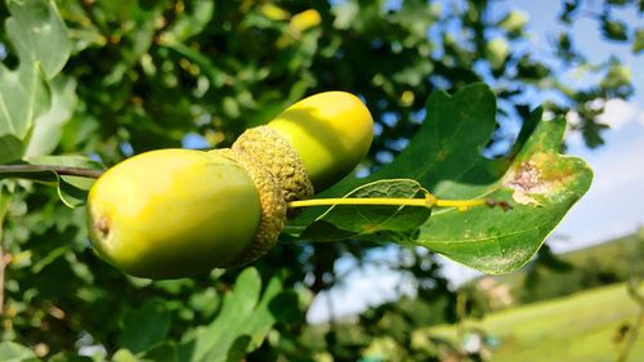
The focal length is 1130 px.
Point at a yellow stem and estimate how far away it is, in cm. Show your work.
Position in the image: (389, 201)
Endpoints: (286, 204), (484, 201)
Apparent size = sqrt((484 - 286)^2 + (204 - 201)^2) = 198 px
Actual size ≈ 3.2 cm
Depth = focal length * actual size / apparent size = 1130 * 3.2 / 198 = 18.3 cm
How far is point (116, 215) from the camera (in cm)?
16.9
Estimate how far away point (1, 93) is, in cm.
23.7
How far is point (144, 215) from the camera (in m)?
0.168
